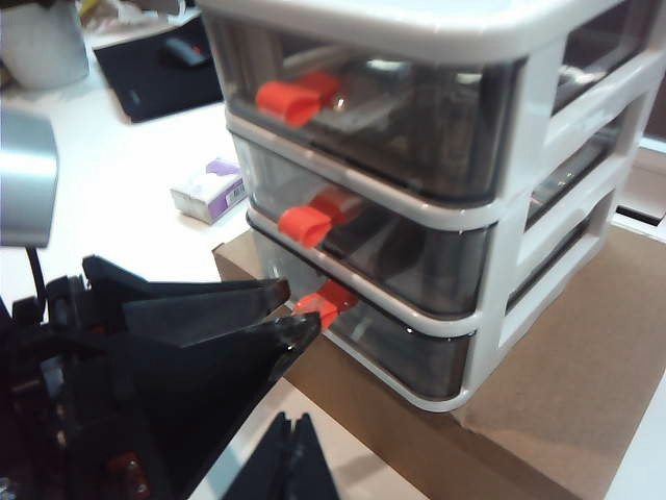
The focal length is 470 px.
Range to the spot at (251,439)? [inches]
11.6 inches
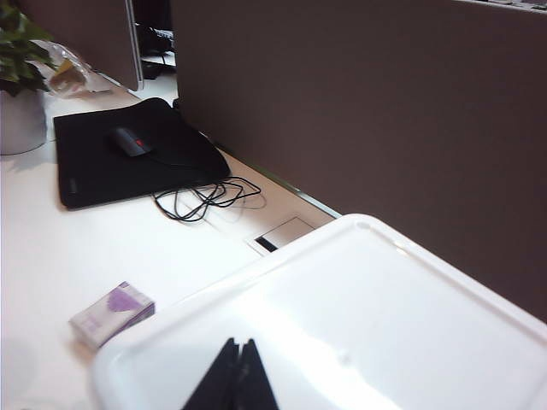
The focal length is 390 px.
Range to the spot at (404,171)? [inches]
19.4 inches
